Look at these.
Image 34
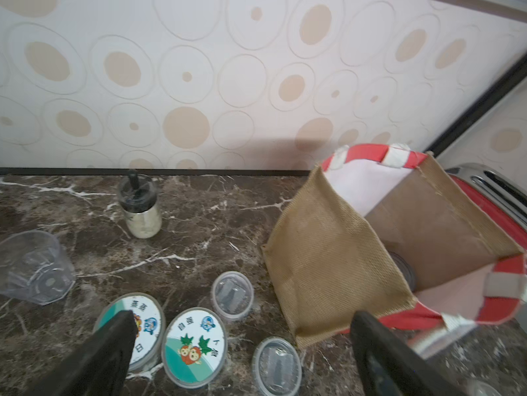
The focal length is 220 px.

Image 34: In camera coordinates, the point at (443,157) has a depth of 76cm.
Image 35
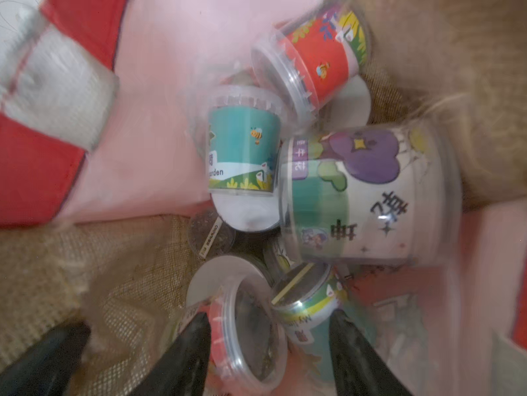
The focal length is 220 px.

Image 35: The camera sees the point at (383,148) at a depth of 11cm.
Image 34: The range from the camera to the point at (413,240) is 45cm.
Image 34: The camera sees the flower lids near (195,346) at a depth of 27cm.
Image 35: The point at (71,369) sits 9cm from the camera.
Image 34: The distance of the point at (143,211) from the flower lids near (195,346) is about 21cm.
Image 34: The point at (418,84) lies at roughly 57cm from the camera.
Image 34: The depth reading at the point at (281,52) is 43cm.
